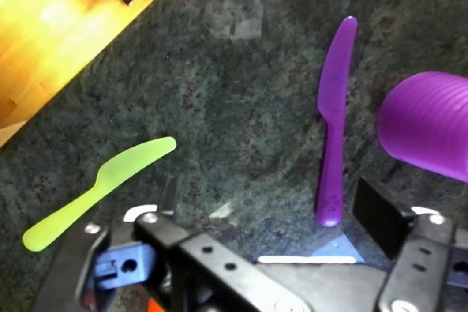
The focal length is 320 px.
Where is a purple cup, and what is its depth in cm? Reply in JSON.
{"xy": [432, 117], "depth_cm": 21.3}
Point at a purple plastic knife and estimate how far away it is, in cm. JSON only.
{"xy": [332, 92], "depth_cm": 26.1}
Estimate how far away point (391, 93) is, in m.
0.258
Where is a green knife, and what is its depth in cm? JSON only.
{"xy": [140, 156], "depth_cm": 27.9}
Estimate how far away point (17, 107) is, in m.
1.220
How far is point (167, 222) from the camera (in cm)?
11.3
